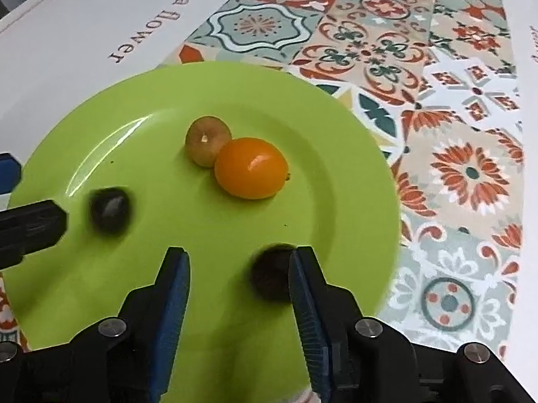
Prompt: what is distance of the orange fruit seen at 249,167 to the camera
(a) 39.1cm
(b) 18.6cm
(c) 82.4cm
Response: b

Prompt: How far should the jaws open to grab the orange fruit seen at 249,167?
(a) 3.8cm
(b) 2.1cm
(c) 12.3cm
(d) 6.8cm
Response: a

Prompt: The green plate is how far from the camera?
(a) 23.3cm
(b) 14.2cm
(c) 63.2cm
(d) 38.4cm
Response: b

